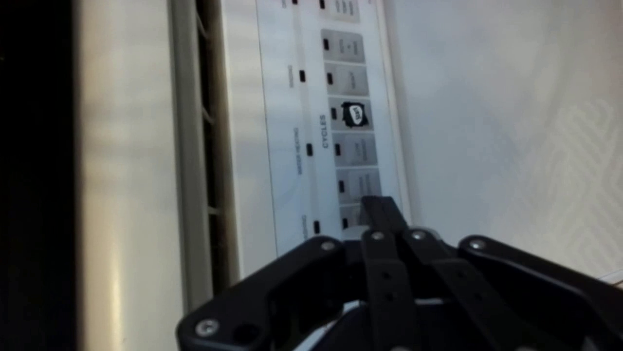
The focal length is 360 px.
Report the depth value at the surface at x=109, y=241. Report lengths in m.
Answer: about 0.121 m
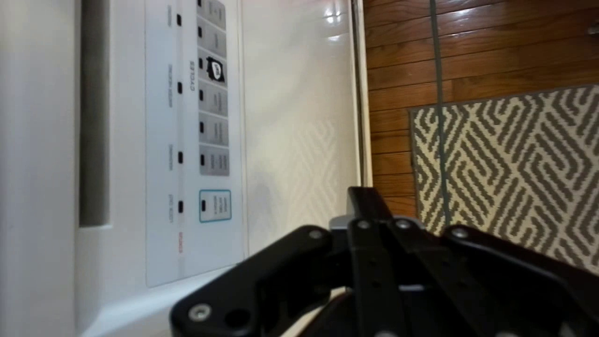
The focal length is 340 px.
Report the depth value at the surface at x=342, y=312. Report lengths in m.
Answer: about 0.087 m
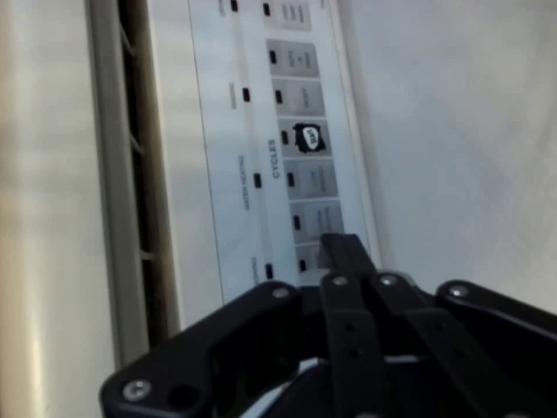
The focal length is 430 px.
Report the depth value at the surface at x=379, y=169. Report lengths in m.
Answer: about 0.224 m
